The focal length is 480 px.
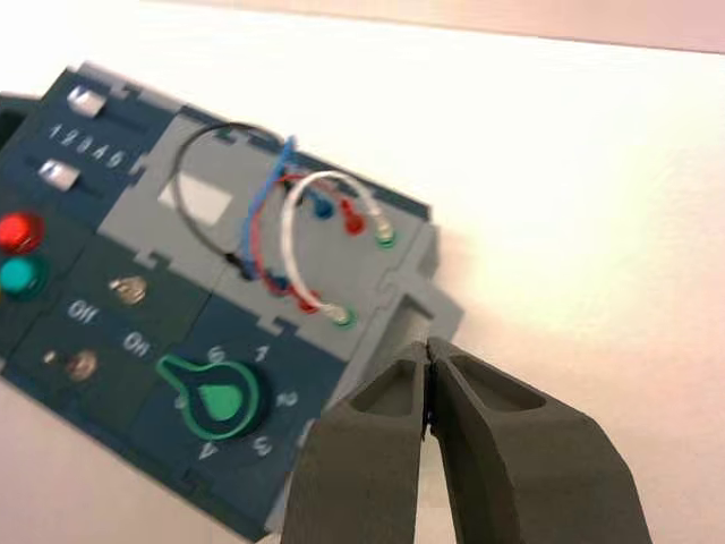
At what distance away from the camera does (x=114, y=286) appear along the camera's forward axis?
0.323 m

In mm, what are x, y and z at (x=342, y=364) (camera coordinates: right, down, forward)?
(-11, 54, 283)

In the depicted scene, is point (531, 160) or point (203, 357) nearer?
point (203, 357)

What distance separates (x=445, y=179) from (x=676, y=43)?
0.756 feet

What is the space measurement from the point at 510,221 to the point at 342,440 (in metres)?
0.329

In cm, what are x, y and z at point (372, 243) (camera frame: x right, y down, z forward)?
(0.7, -1.8, 30.2)

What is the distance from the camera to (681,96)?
38.0 cm

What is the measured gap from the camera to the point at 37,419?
40.2cm

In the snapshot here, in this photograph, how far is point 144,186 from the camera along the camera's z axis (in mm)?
342

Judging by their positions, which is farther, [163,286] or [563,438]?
[163,286]

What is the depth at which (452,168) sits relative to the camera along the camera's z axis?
1.308 ft

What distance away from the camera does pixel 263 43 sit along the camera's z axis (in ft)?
1.544

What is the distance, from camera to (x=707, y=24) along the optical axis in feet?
1.190

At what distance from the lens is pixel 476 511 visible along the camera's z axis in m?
0.099

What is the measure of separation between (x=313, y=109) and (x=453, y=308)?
0.244 m

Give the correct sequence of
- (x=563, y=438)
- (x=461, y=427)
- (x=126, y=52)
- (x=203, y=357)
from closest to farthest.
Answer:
(x=563, y=438), (x=461, y=427), (x=203, y=357), (x=126, y=52)

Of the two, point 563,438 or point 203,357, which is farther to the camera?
point 203,357

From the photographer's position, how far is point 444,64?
1.407 ft

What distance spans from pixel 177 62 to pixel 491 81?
302 mm

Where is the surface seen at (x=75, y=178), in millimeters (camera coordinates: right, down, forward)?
(-199, -65, 351)

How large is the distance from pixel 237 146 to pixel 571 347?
0.910ft

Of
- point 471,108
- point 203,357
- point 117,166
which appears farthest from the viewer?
point 471,108

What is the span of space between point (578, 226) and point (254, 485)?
29.2cm
